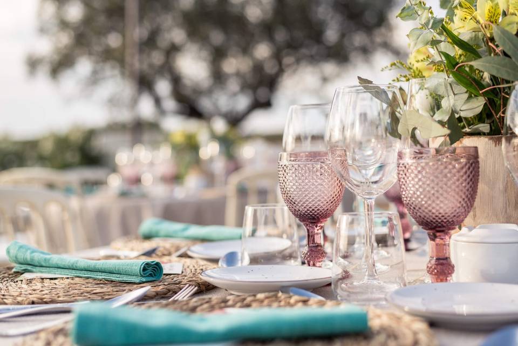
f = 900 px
**Question:** what's the real distance the teal cloth napkin at (82, 266) to the white dinner plate at (266, 277)
Answer in centimetres.
**Answer:** 23.4

**Question:** Whats the length of the teal cloth napkin at (82, 266)
Answer in centimetres.
**Answer:** 18.2

**Question:** Can you estimate how long the pink textured goblet at (438, 196) is (centimetres)?
**Answer:** 14.0

**Question:** Please work out how wide the pink textured goblet at (438, 196) is. Answer in centimetres.
**Answer:** 7.7

**Question:** Not the pixel distance, the real one: how far is the water glass at (356, 257) from the pink textured goblet at (438, 196) (centimetres)?
**Answer:** 10.8

**Question:** Determine whether the water glass at (356, 257) is narrower than 20 centimeters. Answer yes or no.
**Answer:** yes

